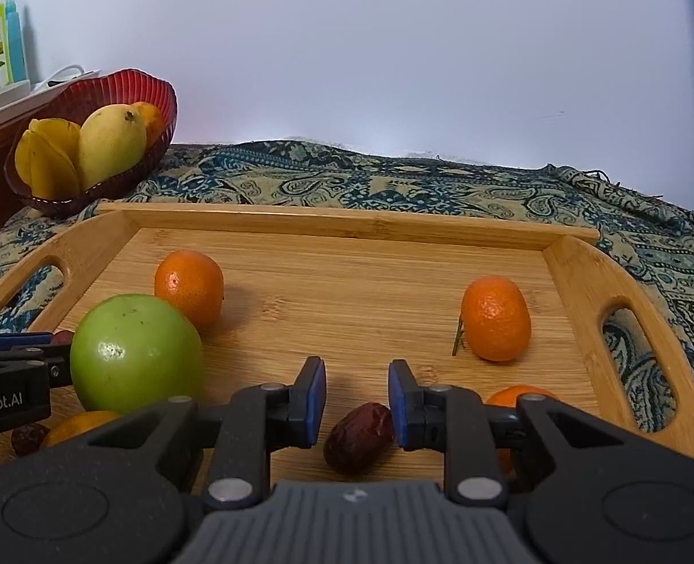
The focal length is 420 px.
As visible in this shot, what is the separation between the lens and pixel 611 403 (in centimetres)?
16.8

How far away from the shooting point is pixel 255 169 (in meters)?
0.433

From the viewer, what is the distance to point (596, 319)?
0.207m

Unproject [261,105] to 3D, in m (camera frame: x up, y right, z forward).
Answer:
(0.252, -0.123, 0.566)

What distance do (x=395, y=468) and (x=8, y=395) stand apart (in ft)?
0.466

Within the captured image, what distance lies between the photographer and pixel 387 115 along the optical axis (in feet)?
1.780

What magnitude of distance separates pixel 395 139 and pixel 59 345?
0.499 m

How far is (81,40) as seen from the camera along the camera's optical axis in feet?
1.777

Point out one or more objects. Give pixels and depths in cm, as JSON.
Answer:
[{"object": "smaller orange", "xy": [497, 319], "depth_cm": 17.9}, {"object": "date", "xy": [27, 438], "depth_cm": 13.8}, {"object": "tray", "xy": [339, 220], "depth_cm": 28.8}]

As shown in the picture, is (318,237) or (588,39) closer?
(318,237)

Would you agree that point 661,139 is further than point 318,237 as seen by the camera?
Yes

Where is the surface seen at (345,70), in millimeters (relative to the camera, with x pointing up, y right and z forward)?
(279, -3, 517)

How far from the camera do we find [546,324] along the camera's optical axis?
0.219 meters

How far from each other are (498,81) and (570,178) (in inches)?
6.39

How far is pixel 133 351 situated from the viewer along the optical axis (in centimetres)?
14.0

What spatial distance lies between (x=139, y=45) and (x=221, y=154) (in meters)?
0.311

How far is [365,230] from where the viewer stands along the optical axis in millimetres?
288

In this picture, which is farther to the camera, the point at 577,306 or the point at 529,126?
the point at 529,126
